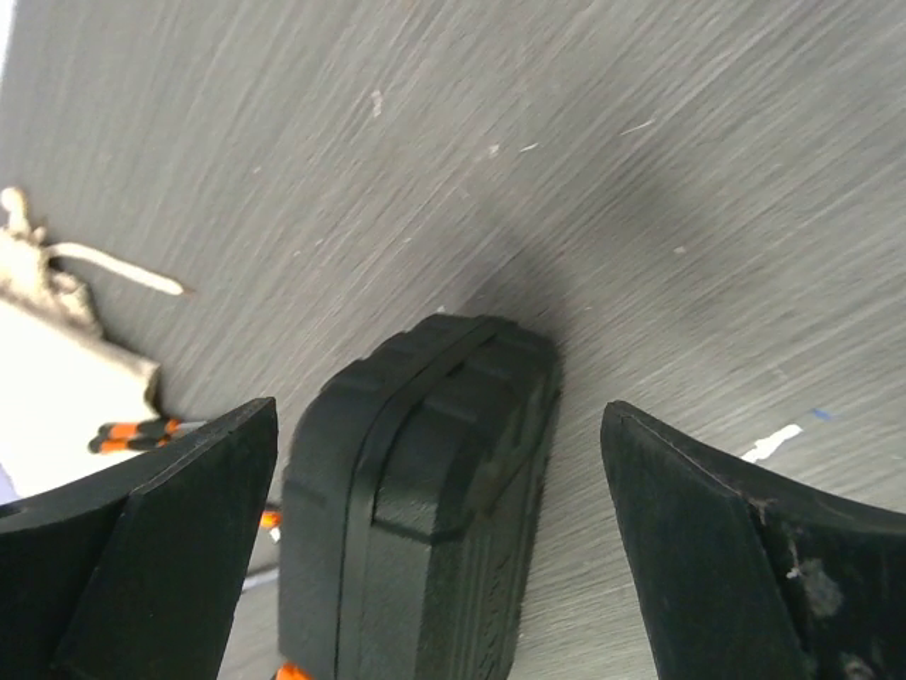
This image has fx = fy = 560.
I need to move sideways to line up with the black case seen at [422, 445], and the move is 0.5 cm left.
